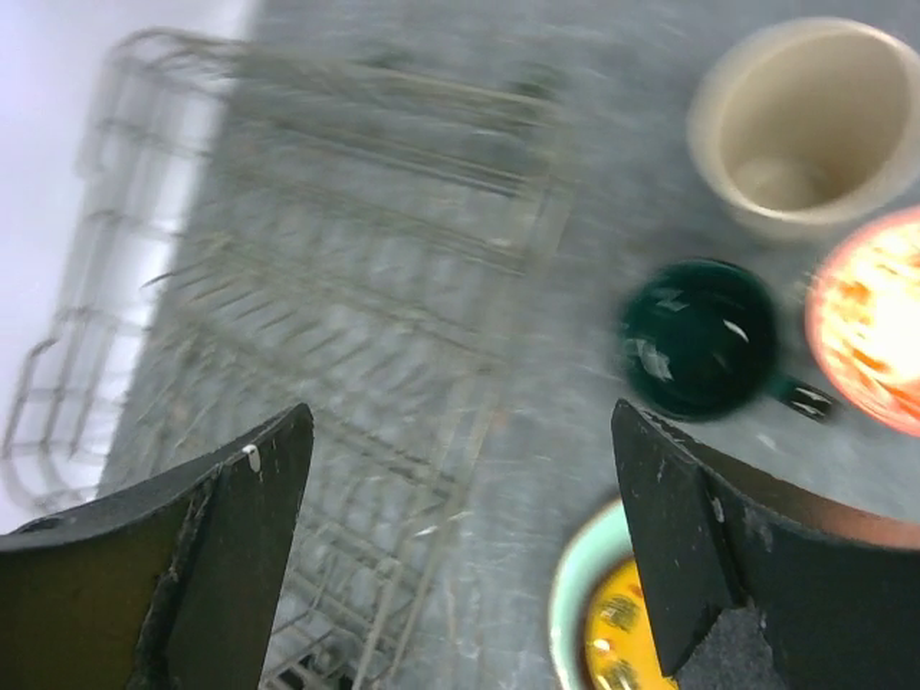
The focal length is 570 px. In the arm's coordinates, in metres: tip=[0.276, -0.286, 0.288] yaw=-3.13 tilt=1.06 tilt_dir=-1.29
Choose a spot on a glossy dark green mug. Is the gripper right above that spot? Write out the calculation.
Glossy dark green mug: pixel (700, 348)
Spot straight below the gripper: (634, 415)
Offset right in the picture ~ 0.047 m
Offset up in the picture ~ 0.041 m
Picture right, in the arm's axes = (cos(yaw), sin(yaw)) = (cos(-3.13), sin(-3.13)) = (-1.000, -0.012)
Picture up, in the arm's axes = (-sin(yaw), cos(yaw)) = (0.012, -1.000)
Move = offset right * picture right + offset up * picture up = 0.047 * (-1.000, -0.012) + 0.041 * (0.012, -1.000) = (-0.047, -0.042) m
Goal = tip + move = (0.276, -0.286) + (-0.047, -0.042) = (0.229, -0.328) m
Distance to move = sqrt((-0.047)**2 + (-0.042)**2) = 0.063 m
Lined up (within 0.02 m)? 0.063 >= 0.02, so no
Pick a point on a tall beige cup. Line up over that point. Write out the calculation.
Tall beige cup: pixel (802, 128)
Spot straight below the gripper: (634, 415)
Offset right in the picture ~ 0.108 m
Offset up in the picture ~ 0.157 m
Picture right, in the arm's axes = (cos(yaw), sin(yaw)) = (cos(-3.13), sin(-3.13)) = (-1.000, -0.012)
Picture up, in the arm's axes = (-sin(yaw), cos(yaw)) = (0.012, -1.000)
Move = offset right * picture right + offset up * picture up = 0.108 * (-1.000, -0.012) + 0.157 * (0.012, -1.000) = (-0.106, -0.158) m
Goal = tip + move = (0.276, -0.286) + (-0.106, -0.158) = (0.170, -0.444) m
Distance to move = sqrt((-0.106)**2 + (-0.158)**2) = 0.190 m
Lined up to begin with (within 0.02 m)? 0.190 >= 0.02, so no
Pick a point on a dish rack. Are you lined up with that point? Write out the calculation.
Dish rack: pixel (318, 233)
Spot straight below the gripper: (634, 415)
Offset right in the picture ~ -0.275 m
Offset up in the picture ~ 0.168 m
Picture right, in the arm's axes = (cos(yaw), sin(yaw)) = (cos(-3.13), sin(-3.13)) = (-1.000, -0.012)
Picture up, in the arm's axes = (-sin(yaw), cos(yaw)) = (0.012, -1.000)
Move = offset right * picture right + offset up * picture up = -0.275 * (-1.000, -0.012) + 0.168 * (0.012, -1.000) = (0.277, -0.165) m
Goal = tip + move = (0.276, -0.286) + (0.277, -0.165) = (0.553, -0.451) m
Distance to move = sqrt(0.277**2 + (-0.165)**2) = 0.322 m
Lined up (within 0.02 m)? 0.322 >= 0.02, so no
